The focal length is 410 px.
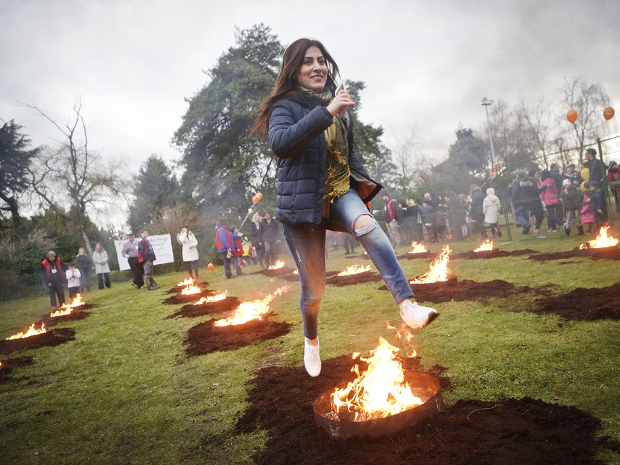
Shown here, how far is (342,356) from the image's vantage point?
152 inches

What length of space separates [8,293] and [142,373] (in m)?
18.8

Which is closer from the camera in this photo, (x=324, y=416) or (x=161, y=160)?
(x=324, y=416)

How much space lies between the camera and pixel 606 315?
393 centimetres

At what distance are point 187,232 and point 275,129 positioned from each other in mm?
12140

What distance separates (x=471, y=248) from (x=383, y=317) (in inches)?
373

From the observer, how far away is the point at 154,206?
39.3 metres

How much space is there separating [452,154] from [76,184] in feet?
116

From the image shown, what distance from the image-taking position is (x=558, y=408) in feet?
7.60

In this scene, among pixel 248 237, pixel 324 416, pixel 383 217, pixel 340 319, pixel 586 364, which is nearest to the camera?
pixel 324 416

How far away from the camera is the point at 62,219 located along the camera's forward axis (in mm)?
28615

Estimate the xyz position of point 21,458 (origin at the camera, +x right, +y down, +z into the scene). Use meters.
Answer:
(-2.03, 1.60, 2.87)

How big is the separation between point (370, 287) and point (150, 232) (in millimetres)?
25728

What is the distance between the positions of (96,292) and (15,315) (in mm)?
4315

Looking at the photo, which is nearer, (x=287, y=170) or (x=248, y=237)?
(x=287, y=170)

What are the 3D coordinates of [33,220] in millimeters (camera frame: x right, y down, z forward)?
(-16973, -752, 24935)

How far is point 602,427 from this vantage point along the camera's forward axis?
213 centimetres

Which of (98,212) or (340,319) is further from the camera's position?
(98,212)

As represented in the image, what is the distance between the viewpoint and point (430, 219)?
17961 mm

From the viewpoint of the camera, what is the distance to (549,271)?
7.07 m

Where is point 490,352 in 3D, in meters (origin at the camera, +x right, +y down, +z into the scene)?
(1.52, 1.01, 3.49)

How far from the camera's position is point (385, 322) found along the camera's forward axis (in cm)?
518

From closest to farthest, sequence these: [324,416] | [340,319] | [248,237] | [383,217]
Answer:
[324,416] < [340,319] < [383,217] < [248,237]
